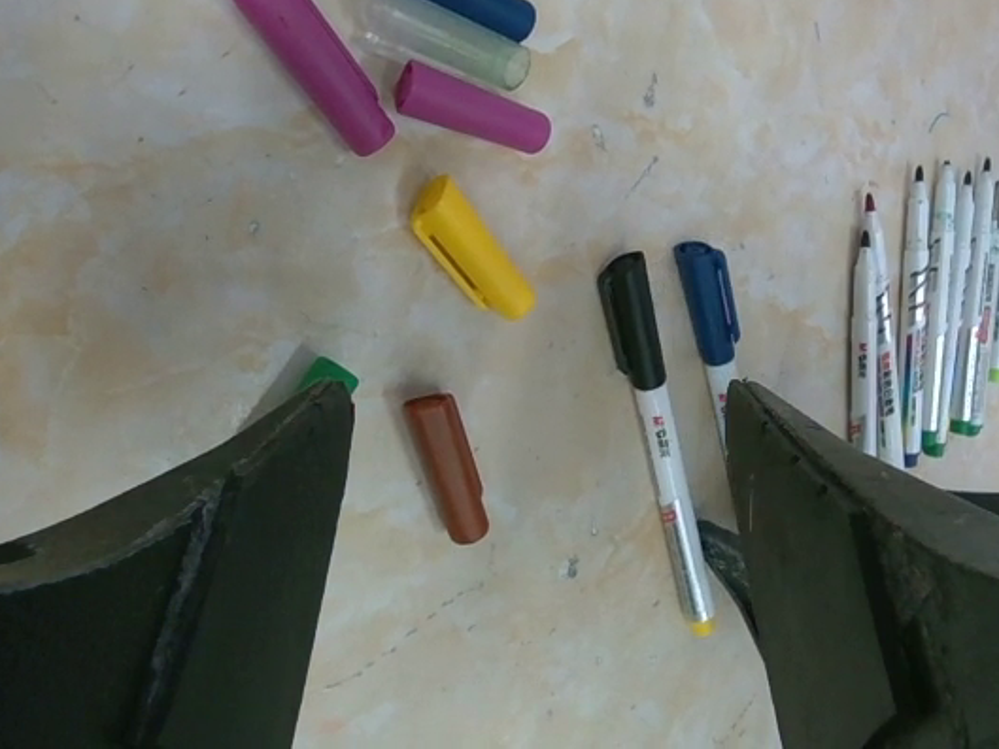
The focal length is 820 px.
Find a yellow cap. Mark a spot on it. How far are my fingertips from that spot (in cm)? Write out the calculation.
Where the fingertips would meet: pixel (536, 403), depth ≈ 14.9 cm
Yellow cap: pixel (448, 225), depth ≈ 19.2 cm
Forward = object depth − fingertip depth = 19.2 − 14.9 = 4.3 cm
Right of the fingertips ≈ -2.1 cm
Down from the fingertips ≈ -3.6 cm
Straight-line distance = √(forward² + right² + down²) = √(4.3² + (-2.1)² + (-3.6)²) = 6.0 cm
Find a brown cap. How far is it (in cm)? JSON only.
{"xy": [431, 410], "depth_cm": 19.6}
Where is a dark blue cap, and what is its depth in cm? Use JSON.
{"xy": [703, 266], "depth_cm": 25.3}
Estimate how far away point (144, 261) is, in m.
0.159
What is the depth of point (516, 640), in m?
0.237
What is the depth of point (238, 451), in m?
0.106
